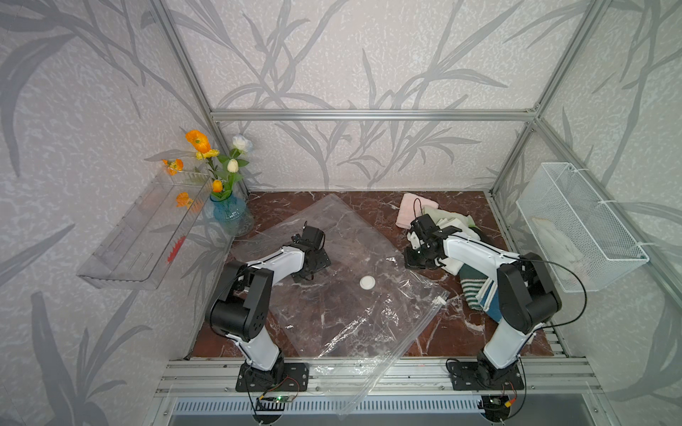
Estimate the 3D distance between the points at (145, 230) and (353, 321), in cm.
64.6
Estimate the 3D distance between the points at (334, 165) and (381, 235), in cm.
39.3
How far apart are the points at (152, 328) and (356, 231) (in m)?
0.710
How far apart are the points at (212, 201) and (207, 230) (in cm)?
12.7
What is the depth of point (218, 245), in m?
1.065
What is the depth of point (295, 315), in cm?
86.8
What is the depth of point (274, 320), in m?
0.854
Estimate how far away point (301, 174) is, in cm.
121.1
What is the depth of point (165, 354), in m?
0.775
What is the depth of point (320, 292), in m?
0.923
